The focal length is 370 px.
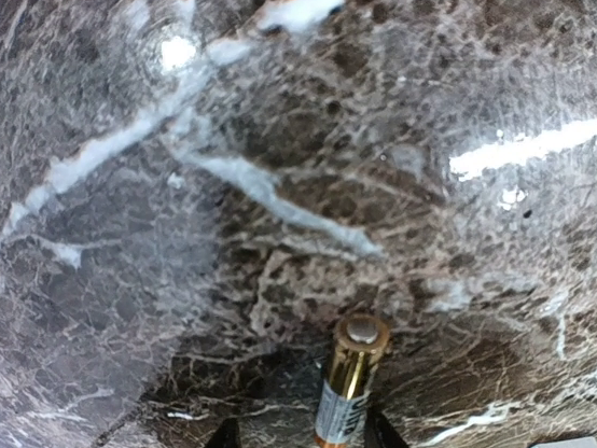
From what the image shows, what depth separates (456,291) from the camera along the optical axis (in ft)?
0.22

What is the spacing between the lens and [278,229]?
0.06m

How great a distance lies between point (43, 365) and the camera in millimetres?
97

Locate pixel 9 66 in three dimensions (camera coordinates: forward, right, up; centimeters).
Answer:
(5.0, -5.4, 3.0)

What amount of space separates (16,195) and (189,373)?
60 millimetres

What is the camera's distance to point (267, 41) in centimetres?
4.7

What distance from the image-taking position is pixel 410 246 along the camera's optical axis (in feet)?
0.20

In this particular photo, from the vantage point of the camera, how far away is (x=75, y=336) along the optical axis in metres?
0.09

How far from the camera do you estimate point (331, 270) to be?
0.216ft

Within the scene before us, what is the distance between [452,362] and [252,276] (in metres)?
0.05

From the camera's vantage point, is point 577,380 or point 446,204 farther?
point 577,380

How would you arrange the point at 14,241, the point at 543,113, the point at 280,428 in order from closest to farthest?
the point at 543,113 → the point at 14,241 → the point at 280,428

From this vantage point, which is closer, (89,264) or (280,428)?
(89,264)

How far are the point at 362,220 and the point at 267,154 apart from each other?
19mm

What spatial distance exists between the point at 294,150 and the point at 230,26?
2.1 centimetres

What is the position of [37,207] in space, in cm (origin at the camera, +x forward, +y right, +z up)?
(6.5, -5.5, 0.4)

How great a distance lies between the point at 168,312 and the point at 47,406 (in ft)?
0.33

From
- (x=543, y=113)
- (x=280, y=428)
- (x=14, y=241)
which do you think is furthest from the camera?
(x=280, y=428)

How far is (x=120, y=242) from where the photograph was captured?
0.07 meters

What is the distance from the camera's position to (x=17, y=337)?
91mm

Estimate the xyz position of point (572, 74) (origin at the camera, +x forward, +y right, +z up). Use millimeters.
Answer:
(44, 43, 24)

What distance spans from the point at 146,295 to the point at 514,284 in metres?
0.08

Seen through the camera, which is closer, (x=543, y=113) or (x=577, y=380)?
(x=543, y=113)
